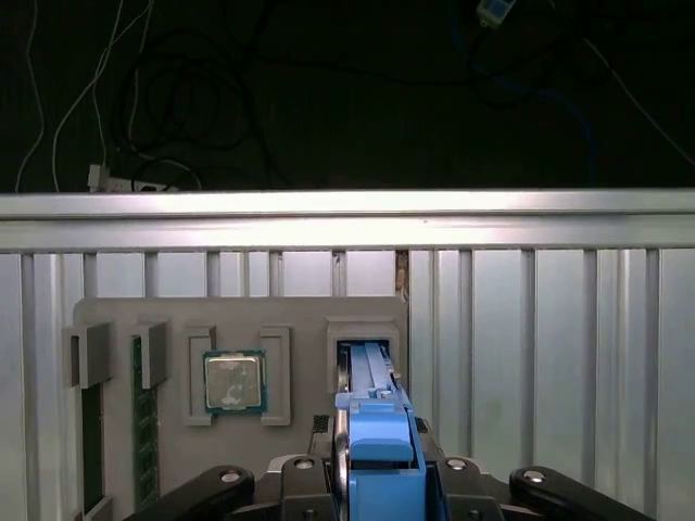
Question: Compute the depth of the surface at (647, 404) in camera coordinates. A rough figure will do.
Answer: 11 inches

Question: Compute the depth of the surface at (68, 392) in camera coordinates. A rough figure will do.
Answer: 11 inches

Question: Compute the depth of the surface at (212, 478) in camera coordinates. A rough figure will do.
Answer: 4 inches

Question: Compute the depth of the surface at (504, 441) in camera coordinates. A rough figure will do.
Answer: 11 inches

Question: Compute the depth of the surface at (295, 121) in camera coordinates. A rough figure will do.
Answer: 43 inches

